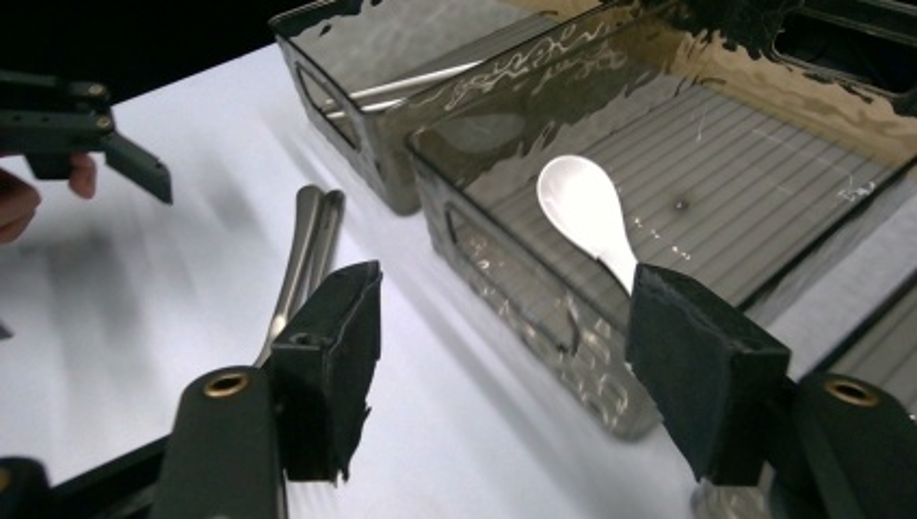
Along whichever side is longest, how long is the spoon? [centimeters] Round it.
7cm
